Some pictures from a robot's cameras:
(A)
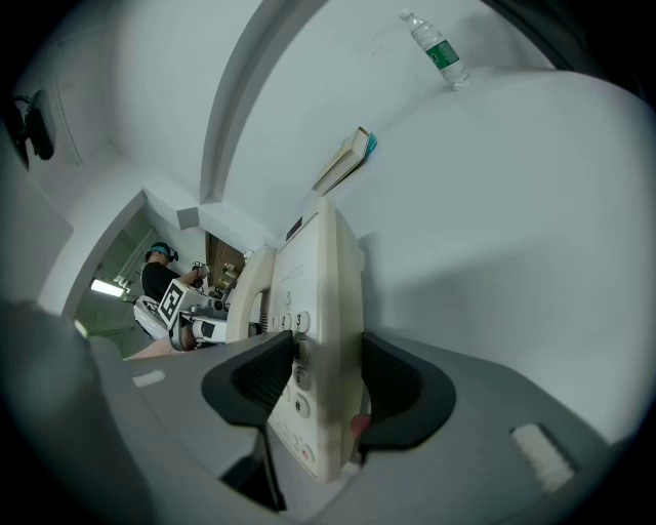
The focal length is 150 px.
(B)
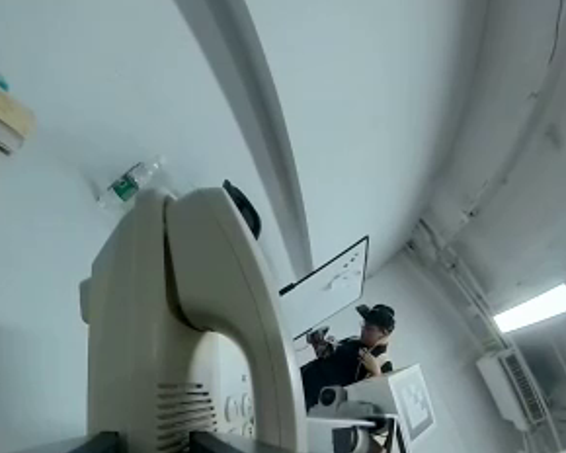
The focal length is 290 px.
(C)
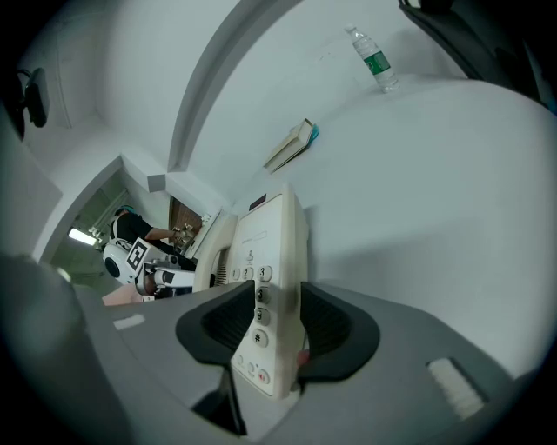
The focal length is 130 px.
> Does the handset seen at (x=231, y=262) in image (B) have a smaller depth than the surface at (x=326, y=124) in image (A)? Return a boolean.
True
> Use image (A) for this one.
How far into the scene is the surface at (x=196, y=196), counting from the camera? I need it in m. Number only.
1.118
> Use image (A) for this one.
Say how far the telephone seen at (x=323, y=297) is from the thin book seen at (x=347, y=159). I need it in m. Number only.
0.417
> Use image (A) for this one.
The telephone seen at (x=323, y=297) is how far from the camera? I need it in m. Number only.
0.092
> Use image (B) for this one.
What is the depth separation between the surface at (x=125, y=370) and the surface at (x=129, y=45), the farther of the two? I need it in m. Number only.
0.760
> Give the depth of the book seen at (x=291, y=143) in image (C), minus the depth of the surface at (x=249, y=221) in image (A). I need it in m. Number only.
-1.027
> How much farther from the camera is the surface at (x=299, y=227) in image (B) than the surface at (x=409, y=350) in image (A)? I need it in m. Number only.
2.266
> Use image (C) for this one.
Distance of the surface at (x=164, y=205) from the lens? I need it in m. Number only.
1.921
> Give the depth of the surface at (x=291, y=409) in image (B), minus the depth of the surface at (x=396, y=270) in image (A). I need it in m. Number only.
-0.038
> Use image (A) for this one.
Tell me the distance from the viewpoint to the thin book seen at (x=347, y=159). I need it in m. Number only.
0.380
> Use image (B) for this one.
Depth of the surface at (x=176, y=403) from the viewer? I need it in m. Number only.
0.093
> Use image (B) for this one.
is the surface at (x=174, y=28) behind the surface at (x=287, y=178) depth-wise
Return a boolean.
False
